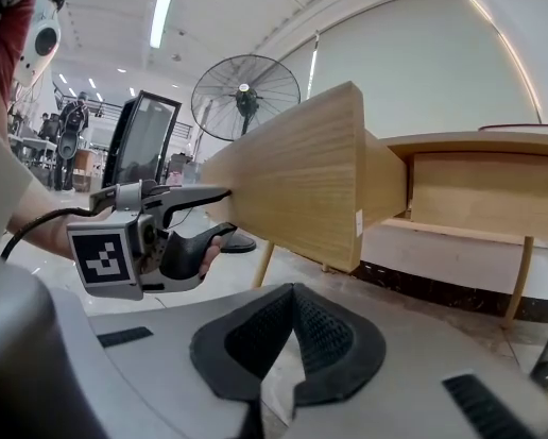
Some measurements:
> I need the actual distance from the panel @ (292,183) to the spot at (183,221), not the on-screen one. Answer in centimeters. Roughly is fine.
Roughly 197 cm.
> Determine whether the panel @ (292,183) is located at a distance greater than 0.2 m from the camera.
No.
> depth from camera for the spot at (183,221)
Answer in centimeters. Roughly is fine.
I'd estimate 178 cm.
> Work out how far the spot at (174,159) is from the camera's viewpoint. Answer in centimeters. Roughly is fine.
I'd estimate 337 cm.
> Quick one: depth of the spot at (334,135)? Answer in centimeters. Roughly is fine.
Maybe 10 cm.
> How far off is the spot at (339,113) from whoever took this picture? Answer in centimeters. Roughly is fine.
The spot at (339,113) sits about 9 cm away.
